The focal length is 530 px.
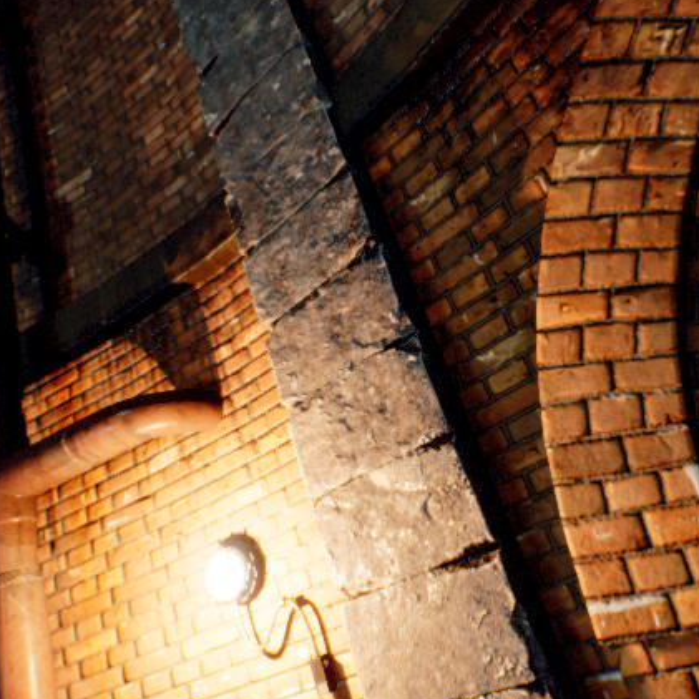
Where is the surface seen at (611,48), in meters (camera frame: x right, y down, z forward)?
(0.77, -0.87, 1.53)

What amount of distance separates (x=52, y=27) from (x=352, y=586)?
464 centimetres

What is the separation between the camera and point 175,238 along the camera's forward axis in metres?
3.02

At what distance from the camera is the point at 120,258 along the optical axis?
134 inches

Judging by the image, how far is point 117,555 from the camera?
280cm

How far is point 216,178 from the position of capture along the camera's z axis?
10.2ft

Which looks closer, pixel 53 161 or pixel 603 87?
pixel 603 87

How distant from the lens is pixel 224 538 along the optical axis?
2506mm

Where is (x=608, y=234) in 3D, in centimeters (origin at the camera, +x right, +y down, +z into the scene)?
(76, -33, 149)

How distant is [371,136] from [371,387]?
1.17m

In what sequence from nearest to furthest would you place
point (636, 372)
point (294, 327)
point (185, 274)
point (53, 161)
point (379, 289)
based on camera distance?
point (636, 372), point (379, 289), point (294, 327), point (185, 274), point (53, 161)

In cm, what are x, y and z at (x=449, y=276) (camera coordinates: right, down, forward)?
(39, -28, 204)

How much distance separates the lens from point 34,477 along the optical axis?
2.64m

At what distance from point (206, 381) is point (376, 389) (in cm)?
118

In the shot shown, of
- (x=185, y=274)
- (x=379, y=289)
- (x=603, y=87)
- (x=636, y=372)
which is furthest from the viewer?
(x=185, y=274)

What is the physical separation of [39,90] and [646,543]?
4816mm

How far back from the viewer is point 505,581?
1.51m

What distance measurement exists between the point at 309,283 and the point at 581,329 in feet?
3.75

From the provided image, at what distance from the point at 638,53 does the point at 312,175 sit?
4.26ft

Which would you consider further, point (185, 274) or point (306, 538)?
point (185, 274)

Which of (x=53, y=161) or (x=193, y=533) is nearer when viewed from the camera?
(x=193, y=533)

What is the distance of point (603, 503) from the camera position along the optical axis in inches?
54.9

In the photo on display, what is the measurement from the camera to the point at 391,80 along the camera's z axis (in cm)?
225
